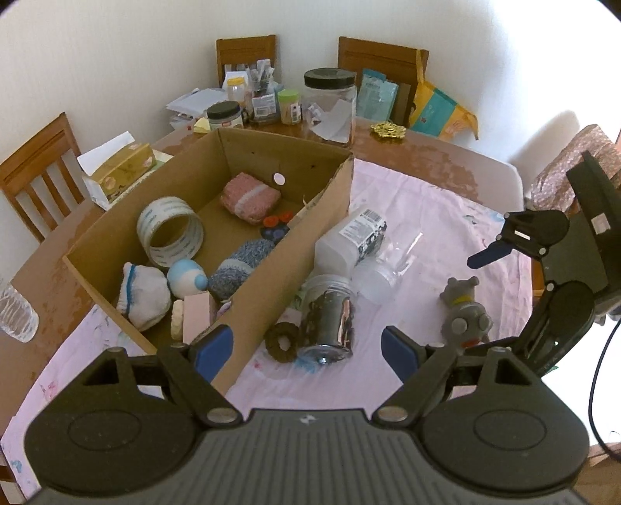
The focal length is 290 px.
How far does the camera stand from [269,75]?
534 mm

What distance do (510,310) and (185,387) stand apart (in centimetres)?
35.9

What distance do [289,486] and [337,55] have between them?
4.460 ft

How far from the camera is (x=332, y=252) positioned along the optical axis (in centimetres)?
28.7

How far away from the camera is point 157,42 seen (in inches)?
36.62

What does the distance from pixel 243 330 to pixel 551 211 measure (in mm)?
305

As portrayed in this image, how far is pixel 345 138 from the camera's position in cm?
50.9

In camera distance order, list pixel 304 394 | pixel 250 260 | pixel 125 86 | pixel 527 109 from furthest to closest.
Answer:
pixel 125 86 → pixel 527 109 → pixel 250 260 → pixel 304 394

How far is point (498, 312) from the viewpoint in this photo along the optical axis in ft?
0.94

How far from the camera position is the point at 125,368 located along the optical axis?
7.1 cm

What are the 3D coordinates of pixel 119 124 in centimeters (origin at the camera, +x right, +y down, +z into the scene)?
(-84.5, -61.6, 99.5)

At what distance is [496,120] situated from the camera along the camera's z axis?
87.2 cm

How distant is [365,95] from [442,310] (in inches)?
36.63

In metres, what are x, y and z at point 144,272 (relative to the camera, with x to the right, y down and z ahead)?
(-0.191, 0.013, 0.302)

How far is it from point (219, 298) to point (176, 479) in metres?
0.27

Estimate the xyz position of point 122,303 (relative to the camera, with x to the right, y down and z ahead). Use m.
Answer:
(-0.205, 0.046, 0.274)

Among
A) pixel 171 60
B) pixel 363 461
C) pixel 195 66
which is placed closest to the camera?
pixel 363 461

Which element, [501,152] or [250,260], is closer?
[250,260]

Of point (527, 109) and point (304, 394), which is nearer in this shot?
point (304, 394)

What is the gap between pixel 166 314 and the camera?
0.31m

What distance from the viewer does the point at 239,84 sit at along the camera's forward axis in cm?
63.9

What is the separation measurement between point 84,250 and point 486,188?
62.1cm

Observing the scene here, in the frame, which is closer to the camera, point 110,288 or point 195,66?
point 110,288
